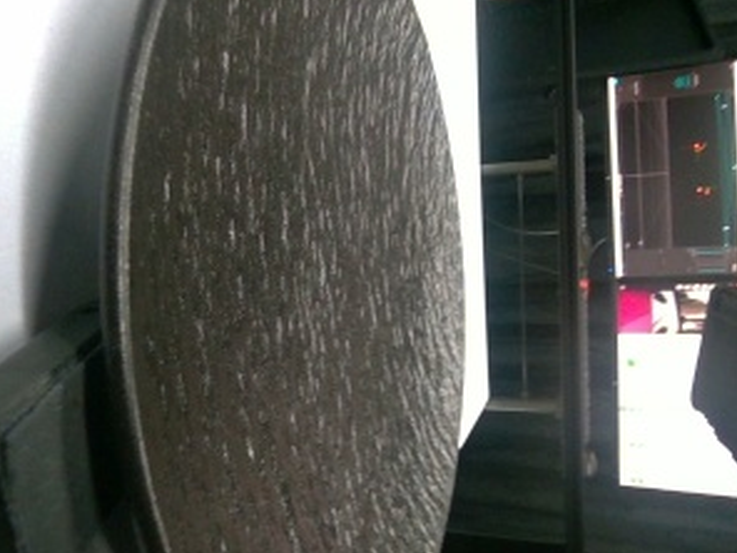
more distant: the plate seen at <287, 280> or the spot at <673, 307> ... the spot at <673, 307>
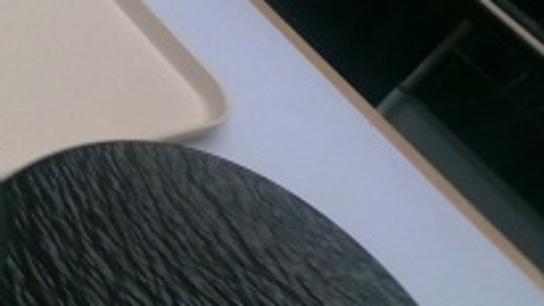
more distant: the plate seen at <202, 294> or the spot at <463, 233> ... the spot at <463, 233>
